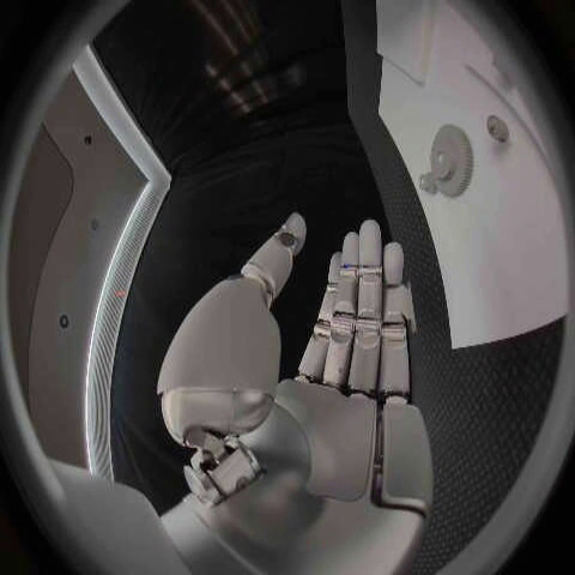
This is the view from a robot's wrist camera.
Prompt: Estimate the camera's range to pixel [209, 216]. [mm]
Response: approximately 872 mm

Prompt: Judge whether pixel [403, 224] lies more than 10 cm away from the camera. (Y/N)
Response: Y

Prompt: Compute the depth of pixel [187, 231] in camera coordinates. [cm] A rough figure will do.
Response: approximately 90 cm

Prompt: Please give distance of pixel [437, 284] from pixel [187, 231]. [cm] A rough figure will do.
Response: approximately 116 cm

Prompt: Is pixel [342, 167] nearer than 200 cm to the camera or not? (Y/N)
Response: Y

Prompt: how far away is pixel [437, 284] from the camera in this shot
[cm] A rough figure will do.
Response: approximately 16 cm

